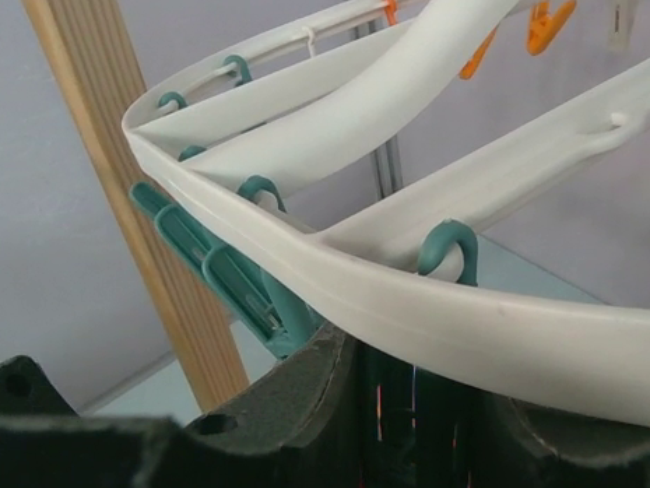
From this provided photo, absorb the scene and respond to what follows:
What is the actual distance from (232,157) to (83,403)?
2.292 ft

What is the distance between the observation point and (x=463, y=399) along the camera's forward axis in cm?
9.8

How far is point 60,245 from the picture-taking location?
2.246 feet

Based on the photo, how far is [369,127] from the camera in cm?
18.3

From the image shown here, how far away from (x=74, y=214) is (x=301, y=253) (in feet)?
2.027

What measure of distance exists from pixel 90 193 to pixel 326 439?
0.656 meters

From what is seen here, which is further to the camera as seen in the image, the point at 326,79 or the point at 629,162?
the point at 629,162

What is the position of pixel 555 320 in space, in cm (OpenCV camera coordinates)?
(3.0, 1.0, 7.5)

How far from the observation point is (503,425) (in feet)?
0.239

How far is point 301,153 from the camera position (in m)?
0.176

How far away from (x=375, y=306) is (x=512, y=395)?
0.090 ft

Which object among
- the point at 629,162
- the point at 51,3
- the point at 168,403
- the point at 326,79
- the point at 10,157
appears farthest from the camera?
the point at 168,403

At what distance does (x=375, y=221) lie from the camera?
12.1 centimetres

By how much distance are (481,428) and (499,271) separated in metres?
0.687

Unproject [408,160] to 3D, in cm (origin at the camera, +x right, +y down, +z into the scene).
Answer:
(12.4, -12.2, 87.0)

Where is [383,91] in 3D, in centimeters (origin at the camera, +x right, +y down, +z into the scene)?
(1.8, -4.6, 18.3)

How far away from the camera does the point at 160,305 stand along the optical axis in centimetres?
44.5

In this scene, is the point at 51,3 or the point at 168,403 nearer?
the point at 51,3

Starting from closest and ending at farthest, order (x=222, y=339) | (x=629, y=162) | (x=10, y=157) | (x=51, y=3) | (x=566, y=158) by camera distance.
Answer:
1. (x=566, y=158)
2. (x=51, y=3)
3. (x=222, y=339)
4. (x=629, y=162)
5. (x=10, y=157)

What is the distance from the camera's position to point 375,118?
0.600ft

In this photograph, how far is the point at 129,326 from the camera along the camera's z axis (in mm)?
776

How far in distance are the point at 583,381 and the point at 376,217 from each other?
5.7 centimetres

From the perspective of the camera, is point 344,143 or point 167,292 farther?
point 167,292
